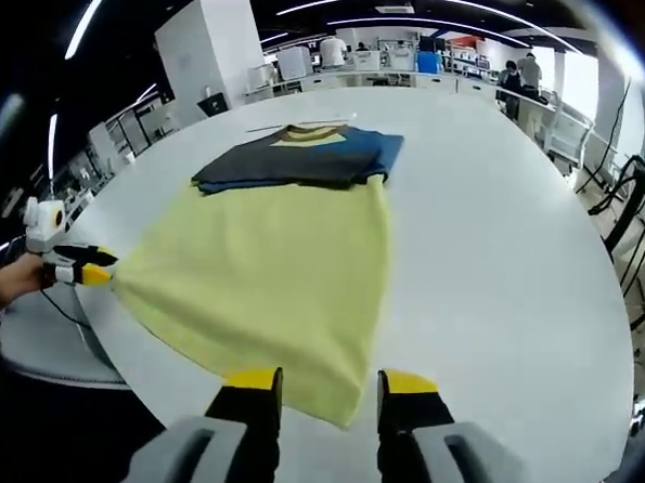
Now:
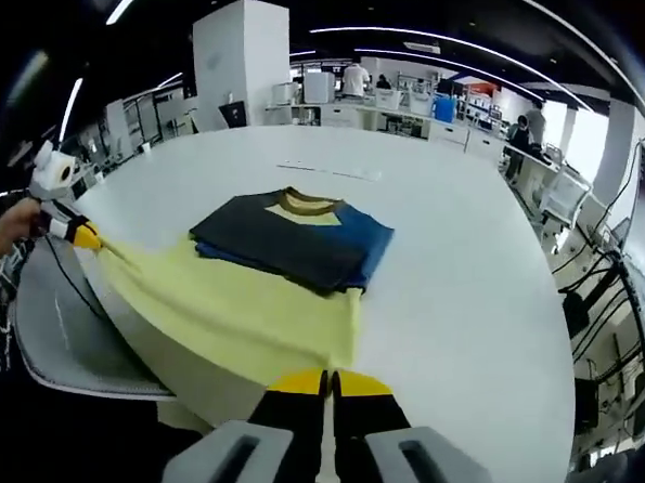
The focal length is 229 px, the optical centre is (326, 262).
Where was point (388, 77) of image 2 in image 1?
[367, 44]
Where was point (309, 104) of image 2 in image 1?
[288, 80]
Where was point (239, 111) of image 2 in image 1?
[218, 102]
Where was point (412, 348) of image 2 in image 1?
[397, 293]
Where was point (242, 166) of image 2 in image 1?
[212, 143]
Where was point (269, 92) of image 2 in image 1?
[245, 77]
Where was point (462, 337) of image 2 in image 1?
[476, 270]
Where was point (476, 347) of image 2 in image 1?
[500, 283]
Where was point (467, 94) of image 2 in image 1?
[451, 49]
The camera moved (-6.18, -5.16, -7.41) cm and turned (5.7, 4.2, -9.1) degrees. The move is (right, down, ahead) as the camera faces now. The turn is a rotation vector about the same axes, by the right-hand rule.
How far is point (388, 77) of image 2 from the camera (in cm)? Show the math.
In image 1: (367, 44)
Lens distortion: too large to triangulate
Estimated depth ≈ 464.7 cm
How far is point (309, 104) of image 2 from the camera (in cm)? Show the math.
In image 1: (288, 80)
Lens distortion: too large to triangulate
Estimated depth ≈ 204.7 cm
